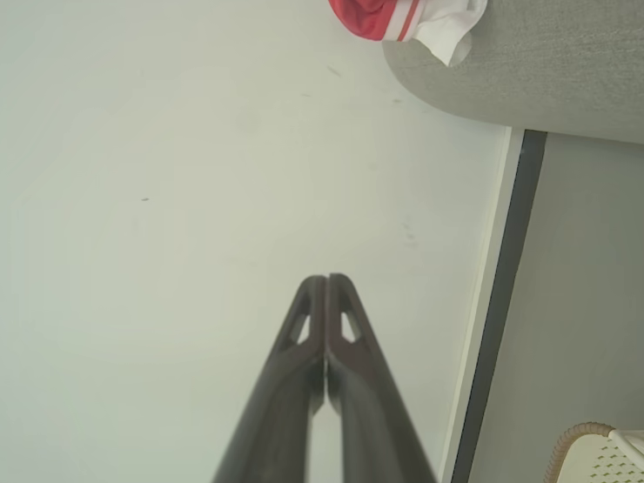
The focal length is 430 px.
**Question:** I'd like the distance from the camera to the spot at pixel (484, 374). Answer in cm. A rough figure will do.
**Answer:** 76

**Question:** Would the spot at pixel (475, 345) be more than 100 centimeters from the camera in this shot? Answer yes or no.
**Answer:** no

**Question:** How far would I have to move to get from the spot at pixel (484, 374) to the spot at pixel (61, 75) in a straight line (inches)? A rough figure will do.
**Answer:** 31

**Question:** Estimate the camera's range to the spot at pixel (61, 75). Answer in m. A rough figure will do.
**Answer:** 0.50

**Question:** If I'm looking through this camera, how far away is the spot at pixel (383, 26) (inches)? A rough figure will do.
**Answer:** 11

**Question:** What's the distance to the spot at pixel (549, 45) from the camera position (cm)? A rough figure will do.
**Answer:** 21

